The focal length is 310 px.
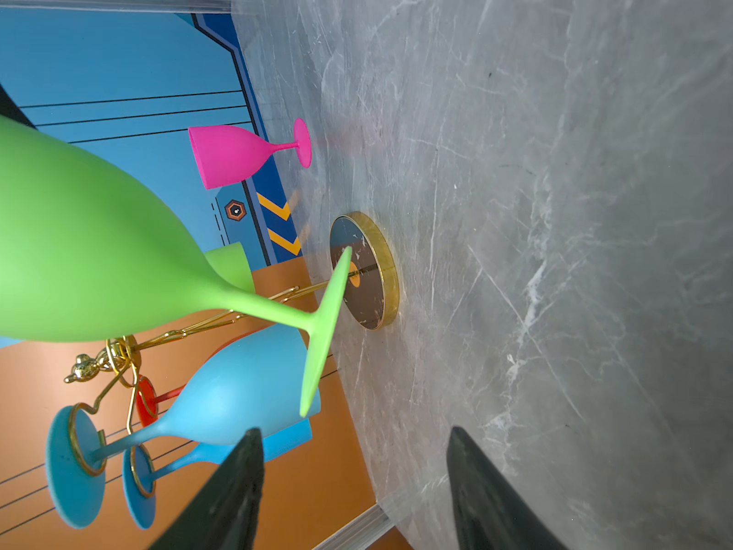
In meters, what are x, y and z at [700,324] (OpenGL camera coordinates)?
(0.154, -0.021, -0.149)

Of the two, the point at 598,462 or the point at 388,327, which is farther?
the point at 388,327

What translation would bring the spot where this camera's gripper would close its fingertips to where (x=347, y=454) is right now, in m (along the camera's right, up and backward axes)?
(-0.043, -0.358, -0.658)

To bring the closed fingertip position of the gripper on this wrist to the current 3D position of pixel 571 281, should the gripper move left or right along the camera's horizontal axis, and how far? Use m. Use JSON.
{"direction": "right", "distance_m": 0.130}

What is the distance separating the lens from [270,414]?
0.235 metres

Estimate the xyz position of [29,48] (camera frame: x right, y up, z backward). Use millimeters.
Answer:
(-646, 406, -560)

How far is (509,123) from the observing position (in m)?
0.199

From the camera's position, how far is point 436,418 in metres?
0.381

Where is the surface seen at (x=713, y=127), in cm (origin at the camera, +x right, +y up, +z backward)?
(13.9, 5.5, -12.8)

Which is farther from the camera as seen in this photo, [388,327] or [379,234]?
[388,327]

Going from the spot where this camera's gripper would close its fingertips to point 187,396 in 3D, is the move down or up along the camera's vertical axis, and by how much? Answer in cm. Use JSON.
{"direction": "down", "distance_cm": 3.6}

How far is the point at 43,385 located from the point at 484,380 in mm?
728

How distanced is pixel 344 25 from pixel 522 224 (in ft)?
0.893

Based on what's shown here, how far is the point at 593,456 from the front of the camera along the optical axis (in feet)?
0.704

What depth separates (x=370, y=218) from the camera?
0.385 m

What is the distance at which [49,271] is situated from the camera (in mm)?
104

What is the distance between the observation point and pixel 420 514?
511 mm

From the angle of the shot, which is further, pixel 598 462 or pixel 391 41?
pixel 391 41

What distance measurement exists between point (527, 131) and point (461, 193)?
0.066 meters

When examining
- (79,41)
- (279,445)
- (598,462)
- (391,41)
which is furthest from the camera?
(79,41)

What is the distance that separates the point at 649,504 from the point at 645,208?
16.6 centimetres

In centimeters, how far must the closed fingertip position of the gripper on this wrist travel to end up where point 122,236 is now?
11.1

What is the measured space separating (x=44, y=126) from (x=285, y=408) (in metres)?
0.735

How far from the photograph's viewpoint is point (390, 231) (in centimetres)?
35.3

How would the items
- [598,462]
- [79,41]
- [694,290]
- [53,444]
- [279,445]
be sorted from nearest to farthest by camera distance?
[694,290], [53,444], [598,462], [279,445], [79,41]

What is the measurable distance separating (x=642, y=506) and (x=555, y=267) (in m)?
0.144

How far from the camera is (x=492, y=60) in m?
0.196
